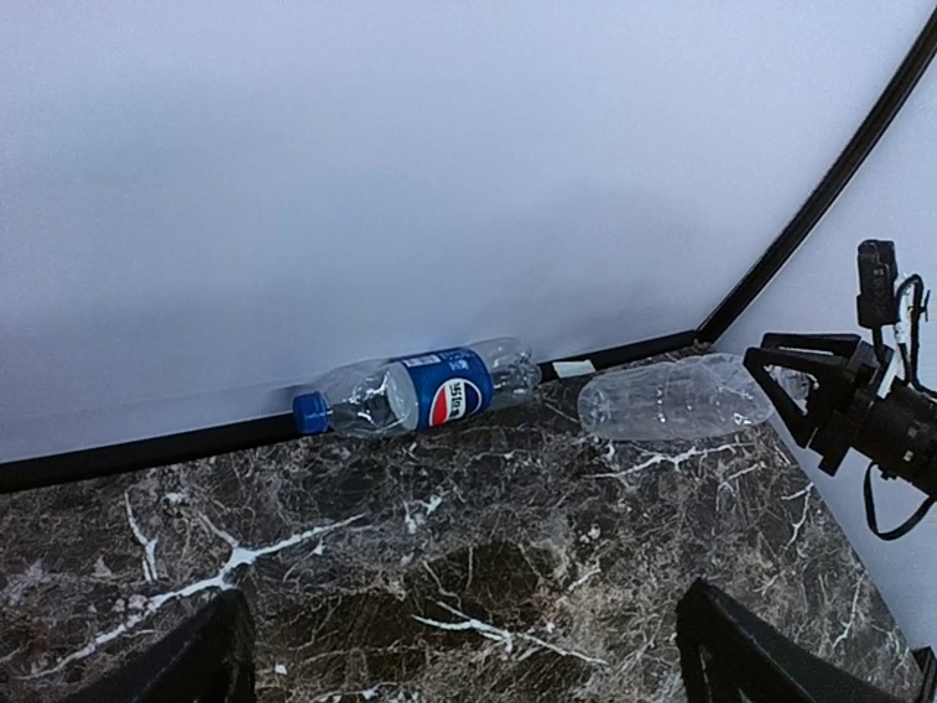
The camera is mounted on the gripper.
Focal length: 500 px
With 12 o'clock as straight ahead, which is closer to the direction of the blue cap at pixel (311, 409) for a viewer in front of the camera looking back at it: 9 o'clock or 3 o'clock?
3 o'clock
Horizontally speaking, is the dotted blue label at pixel (454, 384) between the blue cap at pixel (311, 409) and the left edge of the image?
No
